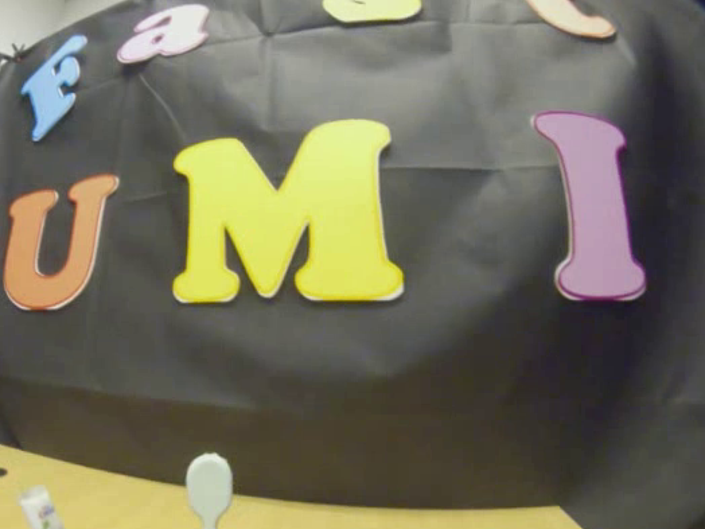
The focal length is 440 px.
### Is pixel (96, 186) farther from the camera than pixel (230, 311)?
yes

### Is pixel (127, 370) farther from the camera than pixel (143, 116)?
no

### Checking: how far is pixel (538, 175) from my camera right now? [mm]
595mm

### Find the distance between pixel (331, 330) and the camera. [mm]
619mm

